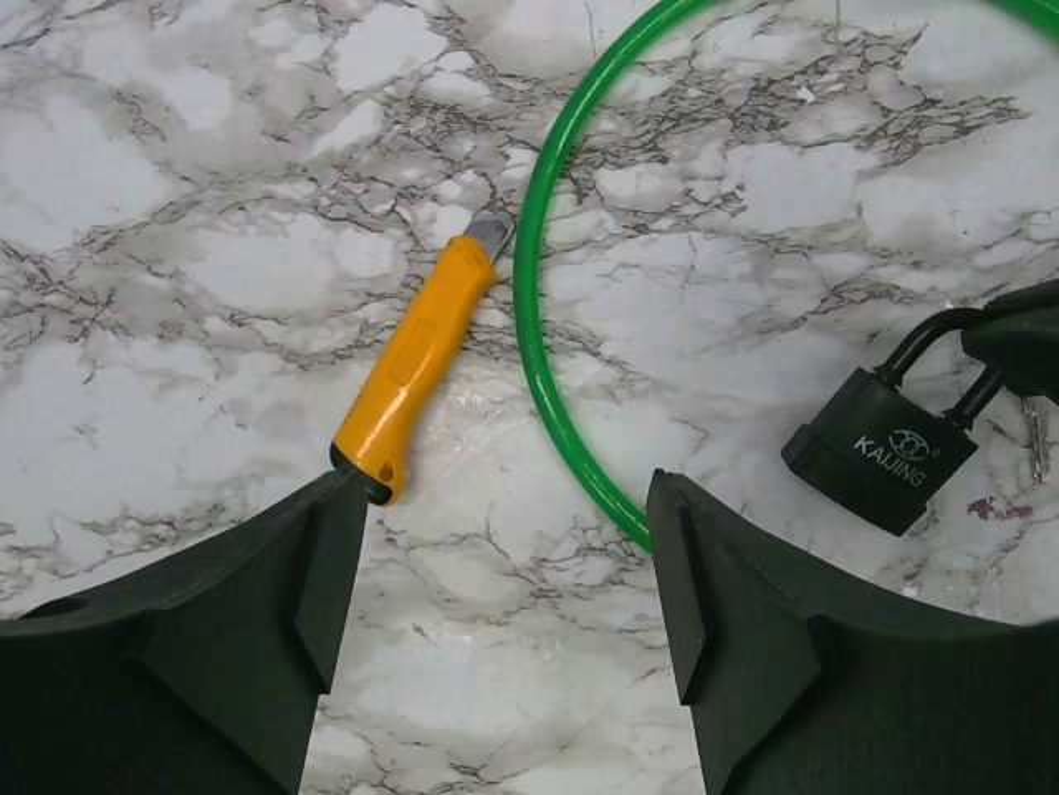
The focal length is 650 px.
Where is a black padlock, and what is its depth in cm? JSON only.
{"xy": [872, 451], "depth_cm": 24.7}
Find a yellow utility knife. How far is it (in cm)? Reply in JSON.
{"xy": [373, 438], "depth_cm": 29.0}
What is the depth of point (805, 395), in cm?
28.6
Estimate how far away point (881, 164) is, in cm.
28.4
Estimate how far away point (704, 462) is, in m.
0.291
